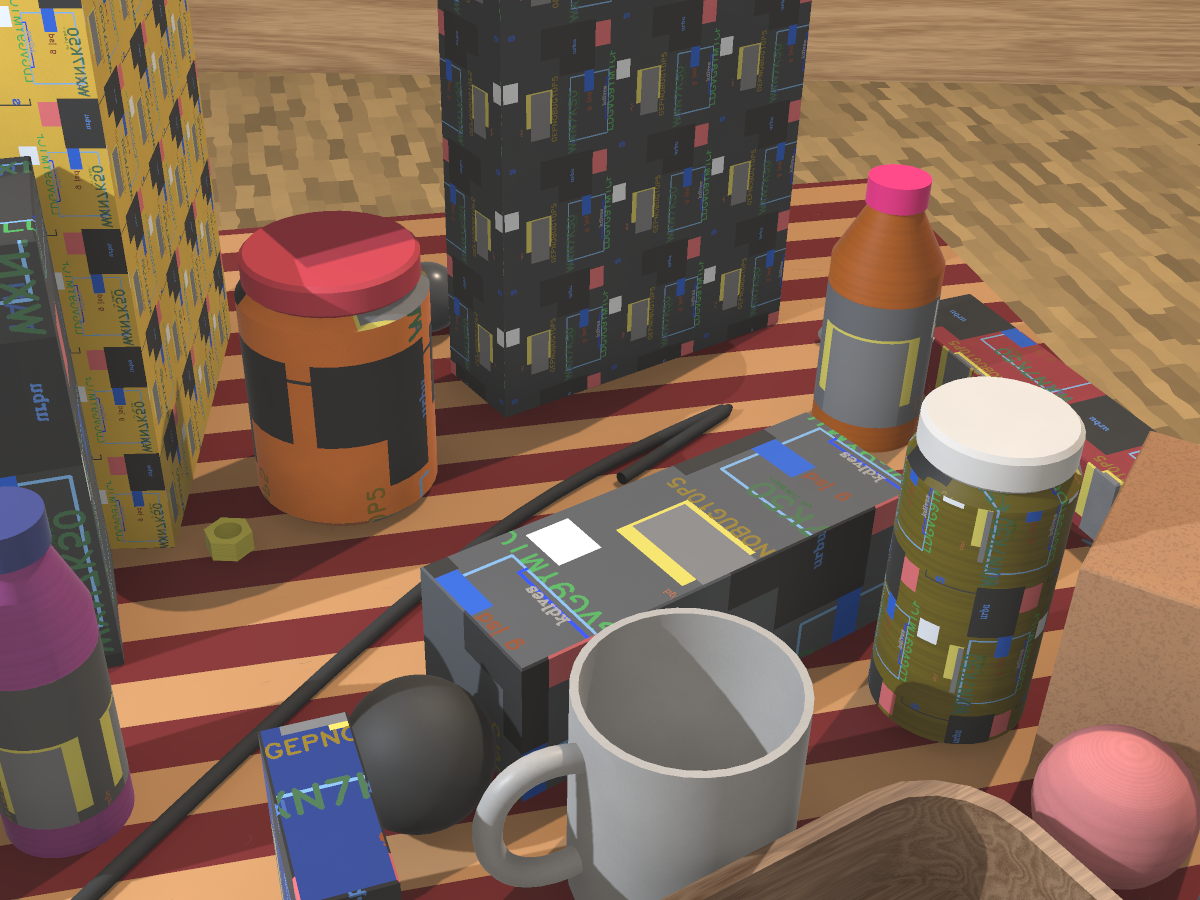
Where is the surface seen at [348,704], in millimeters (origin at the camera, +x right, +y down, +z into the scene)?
(-101, 102, 592)

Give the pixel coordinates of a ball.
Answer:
(1118, 804)

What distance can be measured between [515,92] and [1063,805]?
1.272 ft

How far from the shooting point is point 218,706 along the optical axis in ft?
1.93

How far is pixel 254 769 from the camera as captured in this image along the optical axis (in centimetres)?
56.2

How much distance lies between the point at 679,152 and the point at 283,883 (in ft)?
1.41

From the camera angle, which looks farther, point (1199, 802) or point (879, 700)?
point (879, 700)

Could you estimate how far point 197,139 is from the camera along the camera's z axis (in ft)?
2.46

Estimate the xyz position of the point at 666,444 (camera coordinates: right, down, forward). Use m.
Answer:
(0.034, -0.003, 0.742)

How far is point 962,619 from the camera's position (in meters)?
0.54

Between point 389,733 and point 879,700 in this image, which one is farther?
point 879,700

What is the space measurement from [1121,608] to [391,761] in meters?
0.26

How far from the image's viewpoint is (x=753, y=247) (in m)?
0.82

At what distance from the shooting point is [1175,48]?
3.37 m

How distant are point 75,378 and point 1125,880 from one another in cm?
44.7

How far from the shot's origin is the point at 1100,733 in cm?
51.3

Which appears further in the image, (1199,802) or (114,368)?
(114,368)

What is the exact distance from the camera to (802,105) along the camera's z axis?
3262 millimetres
